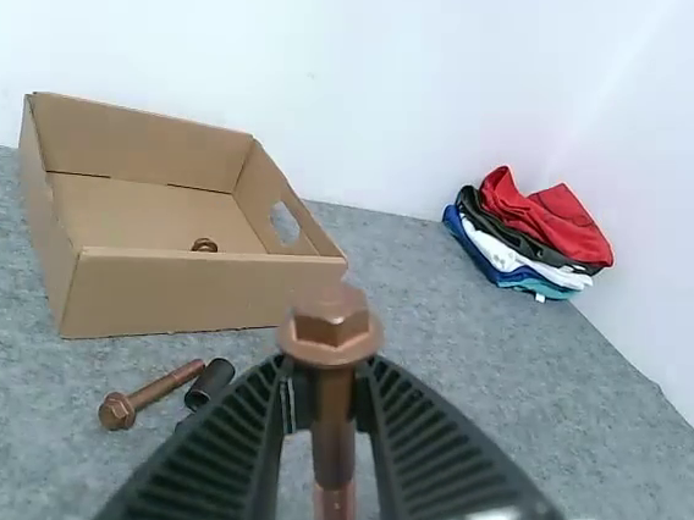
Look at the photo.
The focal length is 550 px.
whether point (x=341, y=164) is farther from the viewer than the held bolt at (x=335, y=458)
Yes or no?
yes
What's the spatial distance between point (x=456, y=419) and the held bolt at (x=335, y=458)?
approx. 4.0 centimeters
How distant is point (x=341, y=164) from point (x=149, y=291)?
approx. 34.9 centimeters
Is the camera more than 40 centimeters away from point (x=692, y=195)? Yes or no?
yes
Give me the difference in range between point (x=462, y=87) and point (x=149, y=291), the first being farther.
approx. 31.4 centimeters
